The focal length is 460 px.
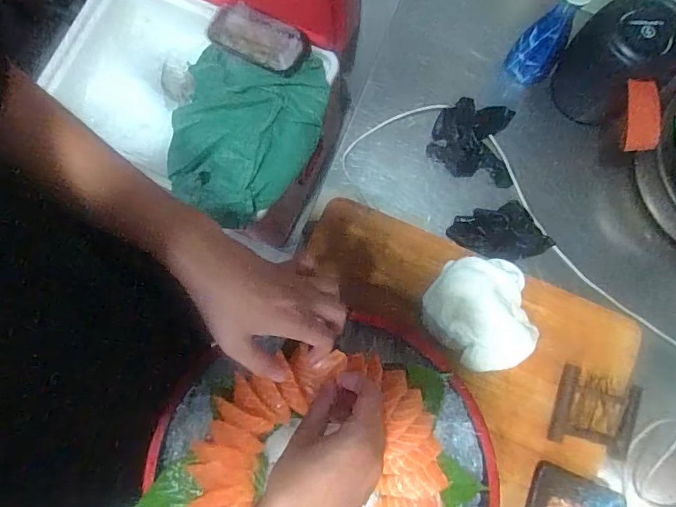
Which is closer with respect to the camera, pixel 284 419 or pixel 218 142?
pixel 284 419

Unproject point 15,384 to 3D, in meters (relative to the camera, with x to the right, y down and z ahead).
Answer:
(-0.298, 0.121, 0.423)

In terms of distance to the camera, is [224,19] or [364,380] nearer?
[364,380]

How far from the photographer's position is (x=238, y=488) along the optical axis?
1.305ft

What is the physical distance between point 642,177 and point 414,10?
589mm

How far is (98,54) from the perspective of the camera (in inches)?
48.51

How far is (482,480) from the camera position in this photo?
1.381 feet

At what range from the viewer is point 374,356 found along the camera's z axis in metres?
0.425

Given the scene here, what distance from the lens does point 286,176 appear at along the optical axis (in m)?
0.961

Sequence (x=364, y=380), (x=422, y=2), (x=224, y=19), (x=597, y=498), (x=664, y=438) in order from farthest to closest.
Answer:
1. (x=224, y=19)
2. (x=422, y=2)
3. (x=664, y=438)
4. (x=597, y=498)
5. (x=364, y=380)

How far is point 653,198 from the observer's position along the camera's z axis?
0.557m

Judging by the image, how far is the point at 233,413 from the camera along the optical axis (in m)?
0.414

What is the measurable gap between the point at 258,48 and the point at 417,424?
89.9 cm

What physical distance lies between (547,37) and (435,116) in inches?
6.08

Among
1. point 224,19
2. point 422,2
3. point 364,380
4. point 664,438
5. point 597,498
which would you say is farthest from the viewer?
point 224,19

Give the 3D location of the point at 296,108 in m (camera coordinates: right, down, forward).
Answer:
(-0.092, -0.318, 1.006)

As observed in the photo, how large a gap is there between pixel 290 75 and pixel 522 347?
78.8 cm

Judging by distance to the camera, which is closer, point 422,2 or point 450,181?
point 450,181

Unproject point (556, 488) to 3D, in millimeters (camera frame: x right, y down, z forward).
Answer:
(220, 237, 461)

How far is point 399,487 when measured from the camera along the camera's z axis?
0.405 meters

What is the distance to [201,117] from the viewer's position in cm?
96.6

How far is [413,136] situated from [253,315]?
0.345m

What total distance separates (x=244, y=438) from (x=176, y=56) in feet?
3.588
